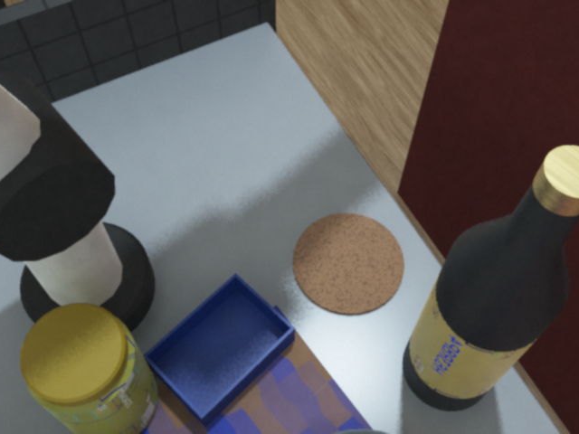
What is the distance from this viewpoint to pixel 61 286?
53.2 centimetres

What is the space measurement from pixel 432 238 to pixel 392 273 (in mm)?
724

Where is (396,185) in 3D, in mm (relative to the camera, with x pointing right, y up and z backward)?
(218, 63, -1399)

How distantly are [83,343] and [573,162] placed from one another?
0.324 meters

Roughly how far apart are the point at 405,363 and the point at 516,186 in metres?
0.510

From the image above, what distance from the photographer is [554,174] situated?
0.325 meters

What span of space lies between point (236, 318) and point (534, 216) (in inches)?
12.63

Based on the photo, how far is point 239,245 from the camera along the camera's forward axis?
0.644 meters

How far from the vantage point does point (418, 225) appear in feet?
4.441

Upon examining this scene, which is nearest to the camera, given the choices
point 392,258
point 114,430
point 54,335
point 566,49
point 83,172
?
point 83,172

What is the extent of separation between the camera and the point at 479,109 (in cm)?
99.8

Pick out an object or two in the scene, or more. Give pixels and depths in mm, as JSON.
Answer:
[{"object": "tray", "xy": [220, 348], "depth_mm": 591}, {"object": "bottle", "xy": [500, 287], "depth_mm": 391}, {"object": "coaster", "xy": [348, 263], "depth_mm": 631}, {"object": "jar", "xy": [89, 371], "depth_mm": 454}]

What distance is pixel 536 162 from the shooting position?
924 millimetres

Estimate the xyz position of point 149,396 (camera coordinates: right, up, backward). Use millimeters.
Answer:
(-108, -139, -536)

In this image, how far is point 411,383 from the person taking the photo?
0.570 metres

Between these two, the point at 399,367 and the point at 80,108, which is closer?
the point at 399,367

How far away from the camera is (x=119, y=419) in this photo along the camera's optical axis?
0.502 metres
